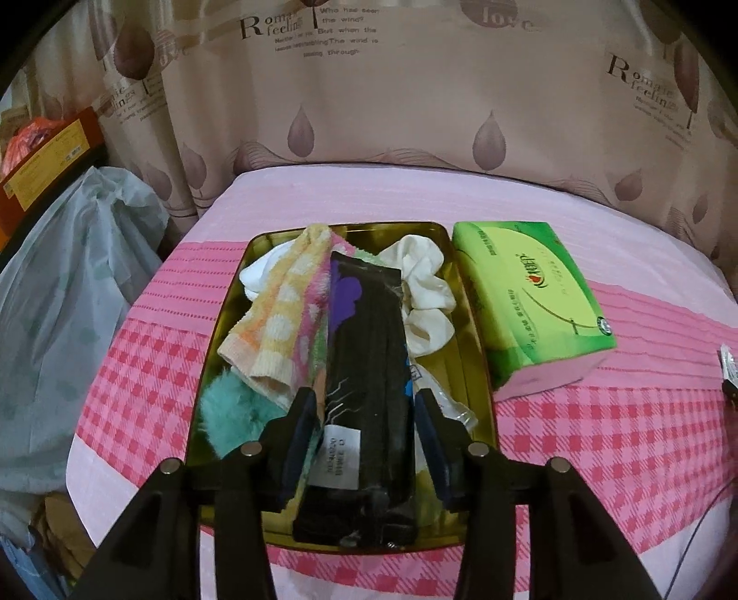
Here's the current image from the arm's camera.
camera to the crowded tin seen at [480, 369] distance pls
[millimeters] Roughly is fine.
154 millimetres
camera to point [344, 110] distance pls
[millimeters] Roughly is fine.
327 millimetres
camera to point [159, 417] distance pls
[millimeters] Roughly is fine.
187 millimetres
